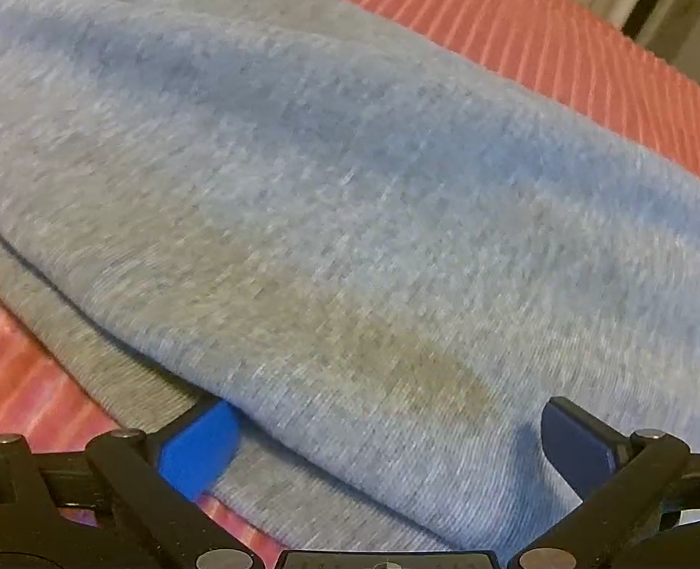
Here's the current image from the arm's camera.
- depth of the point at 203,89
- approximately 18.1 cm
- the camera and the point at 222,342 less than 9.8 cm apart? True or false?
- false
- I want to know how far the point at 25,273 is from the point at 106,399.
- approximately 4.4 cm
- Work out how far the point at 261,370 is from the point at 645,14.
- approximately 147.3 cm
